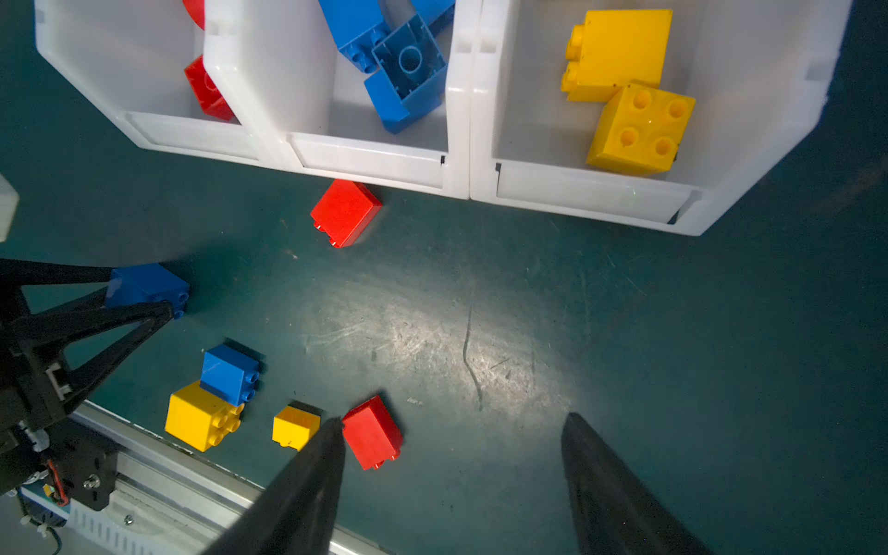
<question>If a laser pointer held at the yellow lego at [615, 54] put its dot on the yellow brick at [297, 424], in which direction across the image was it shining, right or left?
a. left
b. right</question>
<answer>a.</answer>
<question>Which would survive longer if the image were gradually cropped from the right: the yellow lego at [615, 54] or the yellow brick at [297, 424]?
a. the yellow brick
b. the yellow lego</question>
<answer>a.</answer>
<question>Ranking the objects by how close they appear to the image's bottom edge, closest first, does the yellow brick at [297, 424] rank above the yellow lego at [615, 54]?
a. yes
b. no</question>
<answer>a.</answer>
<question>A time-of-flight sensor at the camera times light round trips. Which gives the longer round trip: the yellow lego at [615, 54] or the yellow brick at [297, 424]?
a. the yellow brick
b. the yellow lego</question>
<answer>a.</answer>
<question>Is the claim 'the yellow lego at [615, 54] is nearer the camera than the yellow brick at [297, 424]' false?
a. yes
b. no</question>
<answer>b.</answer>
<question>In pixel coordinates where y counts downward from the top row, which of the yellow brick at [297, 424] or the yellow lego at [615, 54] has the smaller y value?
a. the yellow brick
b. the yellow lego</question>
<answer>b.</answer>
